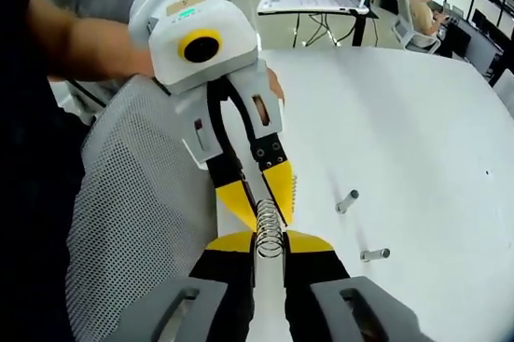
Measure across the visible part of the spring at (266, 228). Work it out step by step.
True span ≈ 1.5 cm
Edge pixels: (257, 228), (281, 228)
Span in the image = 281 − 257 = 24 px
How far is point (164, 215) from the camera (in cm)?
21.3
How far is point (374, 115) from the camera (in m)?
0.343
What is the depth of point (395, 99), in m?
0.367
